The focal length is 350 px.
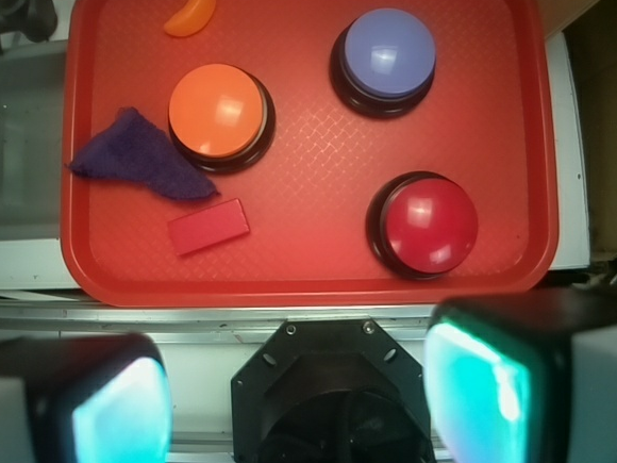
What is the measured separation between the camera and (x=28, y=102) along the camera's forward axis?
30.6cm

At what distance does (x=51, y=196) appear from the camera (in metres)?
0.303

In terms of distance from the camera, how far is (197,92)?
26.3 centimetres

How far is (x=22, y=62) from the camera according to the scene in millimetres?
306

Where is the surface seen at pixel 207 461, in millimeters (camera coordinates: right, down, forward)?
(-85, 195, 287)

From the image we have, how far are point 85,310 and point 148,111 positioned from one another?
0.183 meters

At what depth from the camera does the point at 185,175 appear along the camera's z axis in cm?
28.7

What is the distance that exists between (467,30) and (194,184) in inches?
11.01

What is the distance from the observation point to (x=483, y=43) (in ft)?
1.004

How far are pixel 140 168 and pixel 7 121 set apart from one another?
157 millimetres

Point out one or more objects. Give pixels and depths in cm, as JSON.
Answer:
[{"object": "dark blue cloth", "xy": [138, 159], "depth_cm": 28.8}, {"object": "red tray", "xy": [298, 277], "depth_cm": 29.8}, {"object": "purple button", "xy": [386, 54], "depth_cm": 27.0}, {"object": "red button", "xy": [429, 224], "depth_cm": 26.3}, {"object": "orange button", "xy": [218, 112], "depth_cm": 26.4}, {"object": "small red block", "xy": [206, 228], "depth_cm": 28.9}]

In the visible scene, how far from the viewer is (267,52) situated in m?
0.302

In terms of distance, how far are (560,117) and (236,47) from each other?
11.85 inches

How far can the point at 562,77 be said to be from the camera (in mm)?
311

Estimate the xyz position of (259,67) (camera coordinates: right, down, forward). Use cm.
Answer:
(-4.3, -14.3, 30.1)
